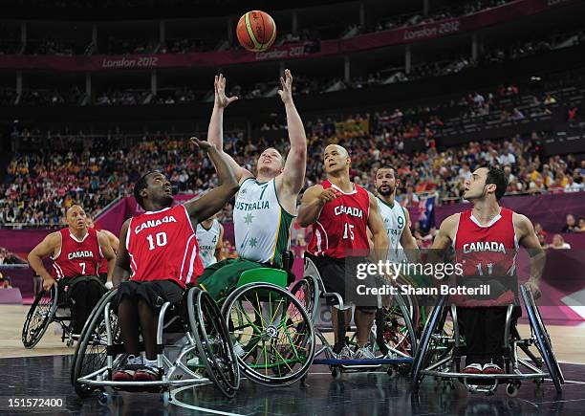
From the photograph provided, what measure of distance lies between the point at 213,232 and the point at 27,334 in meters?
2.74

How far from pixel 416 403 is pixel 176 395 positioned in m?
1.80

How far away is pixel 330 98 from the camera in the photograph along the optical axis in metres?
34.8

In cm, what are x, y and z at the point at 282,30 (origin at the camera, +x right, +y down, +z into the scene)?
(-51, -911, 4003)

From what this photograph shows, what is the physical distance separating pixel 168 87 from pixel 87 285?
32762mm

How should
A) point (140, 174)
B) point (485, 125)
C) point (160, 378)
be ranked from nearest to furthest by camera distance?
point (160, 378)
point (485, 125)
point (140, 174)

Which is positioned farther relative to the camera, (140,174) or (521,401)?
(140,174)

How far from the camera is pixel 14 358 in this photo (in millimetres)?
8594

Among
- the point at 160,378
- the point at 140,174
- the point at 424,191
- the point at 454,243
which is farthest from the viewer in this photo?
the point at 140,174

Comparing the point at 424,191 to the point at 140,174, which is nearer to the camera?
the point at 424,191

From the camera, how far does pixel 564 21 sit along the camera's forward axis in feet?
102

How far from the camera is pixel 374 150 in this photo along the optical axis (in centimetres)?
2775

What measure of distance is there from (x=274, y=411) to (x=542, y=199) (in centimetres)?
1299

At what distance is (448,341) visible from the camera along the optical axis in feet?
20.3

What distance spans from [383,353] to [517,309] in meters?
1.45

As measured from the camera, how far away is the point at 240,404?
17.9 ft

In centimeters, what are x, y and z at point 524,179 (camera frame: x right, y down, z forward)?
(587, -73, 1978)

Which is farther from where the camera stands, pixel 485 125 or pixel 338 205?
pixel 485 125

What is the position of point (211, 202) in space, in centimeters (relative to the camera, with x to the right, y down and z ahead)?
(-59, -4, 575)

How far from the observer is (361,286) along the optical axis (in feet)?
23.1

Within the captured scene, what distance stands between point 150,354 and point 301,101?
30760 mm

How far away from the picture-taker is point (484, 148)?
23.2 meters

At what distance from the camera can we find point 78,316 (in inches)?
380
